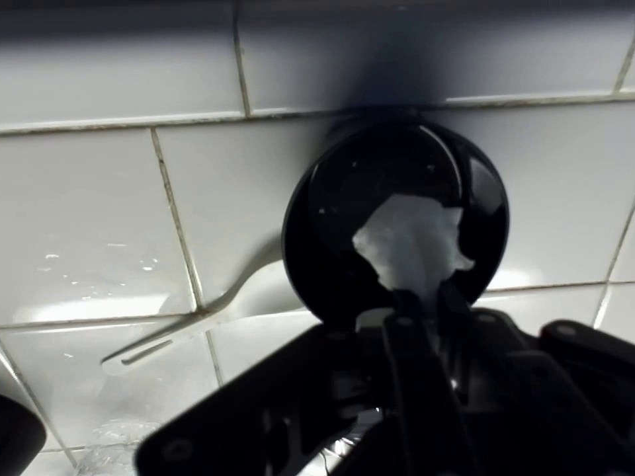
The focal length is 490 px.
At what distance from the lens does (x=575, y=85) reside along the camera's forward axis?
0.20 meters

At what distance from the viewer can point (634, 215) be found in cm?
23.5

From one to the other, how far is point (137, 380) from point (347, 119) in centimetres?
20.1

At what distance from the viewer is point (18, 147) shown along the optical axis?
20.8 cm

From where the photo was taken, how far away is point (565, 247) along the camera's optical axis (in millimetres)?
245

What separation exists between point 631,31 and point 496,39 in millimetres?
52

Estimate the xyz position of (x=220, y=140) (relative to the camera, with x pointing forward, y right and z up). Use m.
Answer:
(0.209, -0.041, 0.042)

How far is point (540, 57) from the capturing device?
0.626 feet

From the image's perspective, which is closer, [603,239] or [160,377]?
[603,239]

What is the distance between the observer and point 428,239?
158 mm

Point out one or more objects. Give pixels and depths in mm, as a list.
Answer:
- small pot (329, 204): 222 mm
- white spoon-like utensil (204, 324): 264 mm

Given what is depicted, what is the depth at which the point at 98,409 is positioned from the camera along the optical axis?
0.31 m

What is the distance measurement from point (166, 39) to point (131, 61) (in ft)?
0.05

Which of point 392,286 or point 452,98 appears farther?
point 452,98

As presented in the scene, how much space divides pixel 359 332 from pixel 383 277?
0.04 m

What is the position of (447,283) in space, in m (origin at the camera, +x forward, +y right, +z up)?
(0.152, 0.041, -0.015)

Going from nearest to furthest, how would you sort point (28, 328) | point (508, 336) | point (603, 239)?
point (508, 336) → point (603, 239) → point (28, 328)

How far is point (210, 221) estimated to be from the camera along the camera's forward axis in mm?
232
